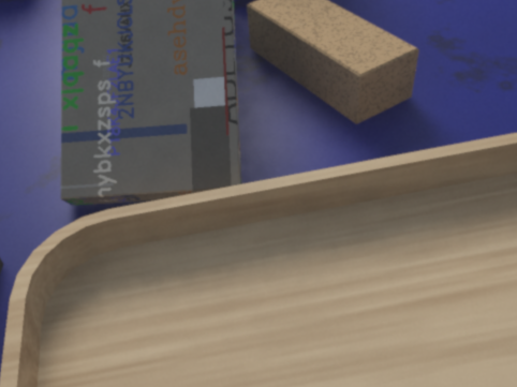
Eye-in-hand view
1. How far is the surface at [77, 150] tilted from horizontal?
approx. 34°
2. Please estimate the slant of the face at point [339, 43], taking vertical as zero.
approx. 90°
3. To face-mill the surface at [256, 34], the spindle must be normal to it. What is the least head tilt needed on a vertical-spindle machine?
approx. 90°
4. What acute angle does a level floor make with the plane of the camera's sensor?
approx. 46°
